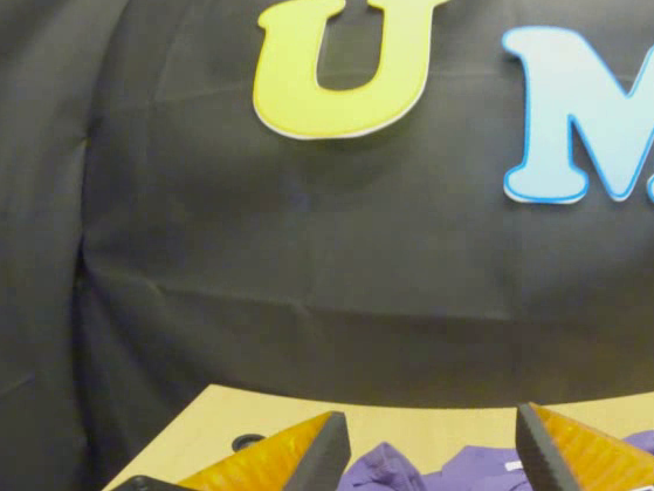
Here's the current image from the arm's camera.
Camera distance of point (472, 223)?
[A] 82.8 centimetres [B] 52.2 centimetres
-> B
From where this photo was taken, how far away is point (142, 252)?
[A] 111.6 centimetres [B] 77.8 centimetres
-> B
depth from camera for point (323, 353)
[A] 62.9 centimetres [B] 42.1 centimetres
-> A
